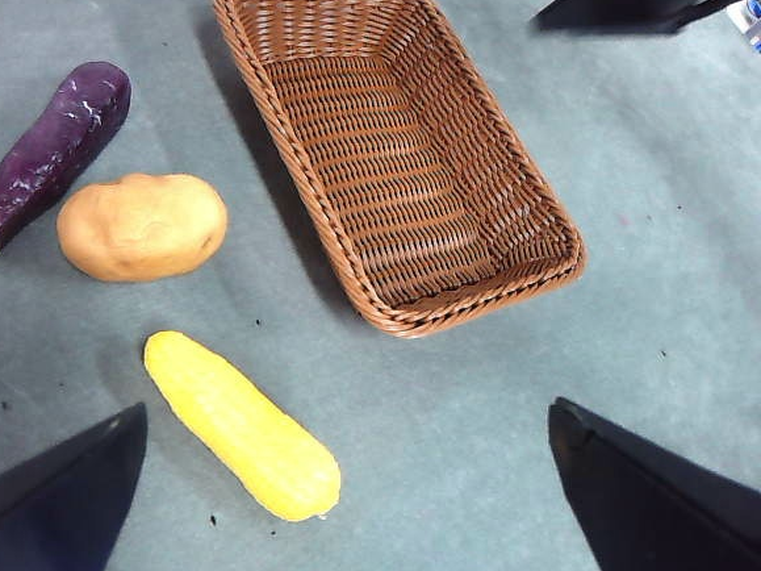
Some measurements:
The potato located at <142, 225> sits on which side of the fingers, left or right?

The potato located at <142, 225>? left.

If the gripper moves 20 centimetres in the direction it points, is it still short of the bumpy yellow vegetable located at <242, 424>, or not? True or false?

false

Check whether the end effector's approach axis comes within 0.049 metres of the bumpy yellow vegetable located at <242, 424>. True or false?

false

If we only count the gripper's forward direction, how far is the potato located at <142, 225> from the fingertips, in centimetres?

20.9 centimetres or so.

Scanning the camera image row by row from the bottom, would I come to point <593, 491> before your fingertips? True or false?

True.

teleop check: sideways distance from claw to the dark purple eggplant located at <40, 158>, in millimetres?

From here, 181 millimetres left.

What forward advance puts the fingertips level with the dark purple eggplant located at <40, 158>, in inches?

Estimated 9.5 inches.

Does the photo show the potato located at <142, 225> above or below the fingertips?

In the photo, the potato located at <142, 225> is above the fingertips.

